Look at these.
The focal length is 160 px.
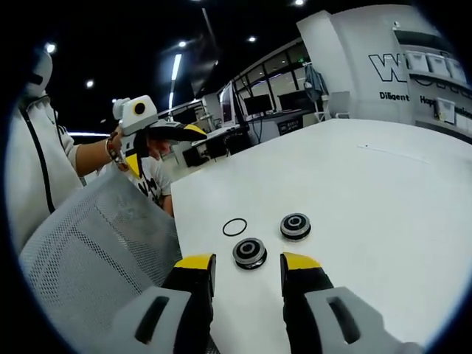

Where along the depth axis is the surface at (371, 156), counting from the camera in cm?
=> 32.5
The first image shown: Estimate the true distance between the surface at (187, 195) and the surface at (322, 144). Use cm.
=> 49.1
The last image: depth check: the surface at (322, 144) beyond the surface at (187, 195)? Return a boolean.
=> true
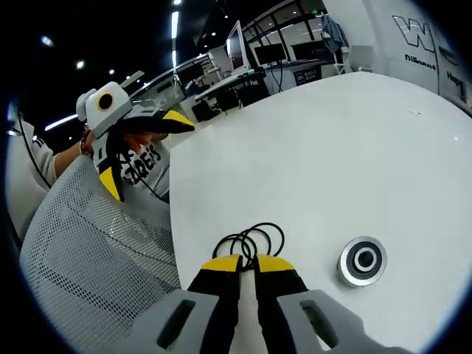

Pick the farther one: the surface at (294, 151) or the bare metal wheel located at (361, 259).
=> surface at (294, 151)
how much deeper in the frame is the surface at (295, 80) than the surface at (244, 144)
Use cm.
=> 129.4
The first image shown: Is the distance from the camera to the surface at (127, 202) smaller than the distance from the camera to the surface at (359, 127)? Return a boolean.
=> true
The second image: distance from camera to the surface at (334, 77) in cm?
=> 53.7
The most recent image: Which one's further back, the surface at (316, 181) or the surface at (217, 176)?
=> surface at (217, 176)
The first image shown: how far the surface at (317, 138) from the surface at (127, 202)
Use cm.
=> 69.1
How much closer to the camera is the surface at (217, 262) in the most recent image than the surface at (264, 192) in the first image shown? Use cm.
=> 25.0
